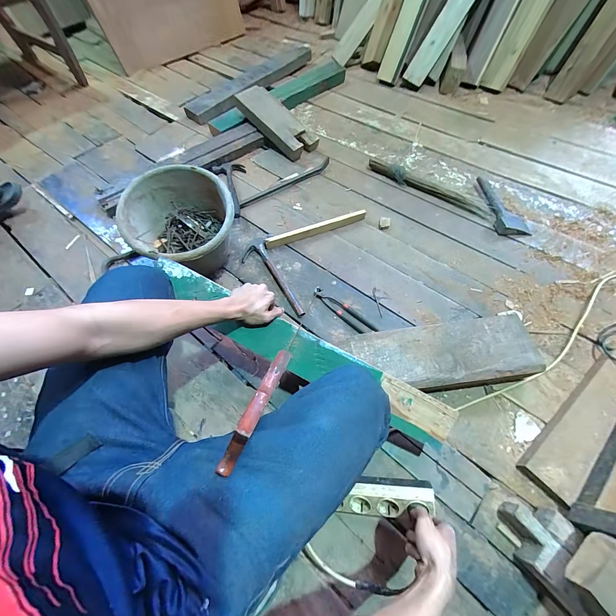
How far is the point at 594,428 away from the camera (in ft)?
2.033

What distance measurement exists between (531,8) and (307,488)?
181.1 centimetres

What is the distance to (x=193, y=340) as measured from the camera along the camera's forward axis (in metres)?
0.771

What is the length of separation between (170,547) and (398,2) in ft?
6.113

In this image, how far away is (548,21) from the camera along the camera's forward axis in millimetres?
1079

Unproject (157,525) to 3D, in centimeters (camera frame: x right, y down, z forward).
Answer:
(-17.9, 25.8, 32.9)

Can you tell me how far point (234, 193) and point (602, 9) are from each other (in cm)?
152.9

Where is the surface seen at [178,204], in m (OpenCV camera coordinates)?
(-0.393, -0.315, 0.844)

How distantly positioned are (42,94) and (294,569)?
2.344m

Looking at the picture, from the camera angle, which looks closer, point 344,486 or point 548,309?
point 344,486

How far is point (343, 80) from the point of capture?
1360 mm

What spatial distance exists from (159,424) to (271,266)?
0.548 m

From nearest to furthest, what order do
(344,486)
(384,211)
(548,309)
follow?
(344,486)
(548,309)
(384,211)

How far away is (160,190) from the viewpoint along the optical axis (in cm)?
80.4

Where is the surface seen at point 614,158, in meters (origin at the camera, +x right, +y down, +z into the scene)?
(1.144, -0.558, 1.038)

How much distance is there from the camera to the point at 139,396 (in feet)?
1.421

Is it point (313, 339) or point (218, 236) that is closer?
point (313, 339)

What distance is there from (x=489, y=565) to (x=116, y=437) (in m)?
0.718

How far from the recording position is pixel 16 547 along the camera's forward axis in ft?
0.669

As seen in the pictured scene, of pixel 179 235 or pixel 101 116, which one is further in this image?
pixel 101 116

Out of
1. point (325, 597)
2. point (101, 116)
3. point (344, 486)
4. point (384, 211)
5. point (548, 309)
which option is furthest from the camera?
point (101, 116)

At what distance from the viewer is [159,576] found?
0.301 m

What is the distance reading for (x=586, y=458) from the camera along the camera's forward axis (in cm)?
59.0
